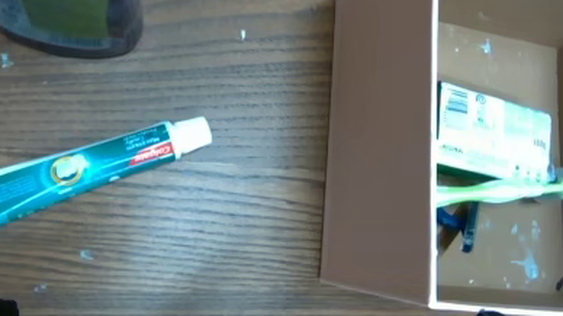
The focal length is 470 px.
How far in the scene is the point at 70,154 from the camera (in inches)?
9.13

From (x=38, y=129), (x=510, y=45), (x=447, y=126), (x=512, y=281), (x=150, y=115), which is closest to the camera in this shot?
(x=38, y=129)

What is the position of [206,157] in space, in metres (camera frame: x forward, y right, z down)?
(0.273, -0.044, 0.000)

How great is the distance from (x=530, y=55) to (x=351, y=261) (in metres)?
0.229

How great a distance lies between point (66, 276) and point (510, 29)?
334mm

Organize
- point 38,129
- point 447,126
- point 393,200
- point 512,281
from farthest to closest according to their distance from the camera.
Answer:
1. point 512,281
2. point 447,126
3. point 38,129
4. point 393,200

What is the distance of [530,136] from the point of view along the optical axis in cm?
31.4

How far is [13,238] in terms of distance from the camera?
0.231 m

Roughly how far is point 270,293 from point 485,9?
0.758ft

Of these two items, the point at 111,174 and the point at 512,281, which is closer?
the point at 111,174

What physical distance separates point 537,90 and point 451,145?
0.390 ft

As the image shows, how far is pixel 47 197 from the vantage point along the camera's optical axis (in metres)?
0.227

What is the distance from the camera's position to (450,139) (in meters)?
0.293

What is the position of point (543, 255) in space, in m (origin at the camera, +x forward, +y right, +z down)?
(0.339, 0.179, 0.068)

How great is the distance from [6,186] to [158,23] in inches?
4.94

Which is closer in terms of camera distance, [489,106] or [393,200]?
[393,200]

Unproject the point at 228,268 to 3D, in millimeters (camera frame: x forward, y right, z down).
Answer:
(267, -31, 63)

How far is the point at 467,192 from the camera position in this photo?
0.269 meters

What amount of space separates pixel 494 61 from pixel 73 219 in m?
0.303

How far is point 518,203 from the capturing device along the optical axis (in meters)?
0.338

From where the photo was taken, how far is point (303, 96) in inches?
11.82

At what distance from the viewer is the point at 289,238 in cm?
28.2
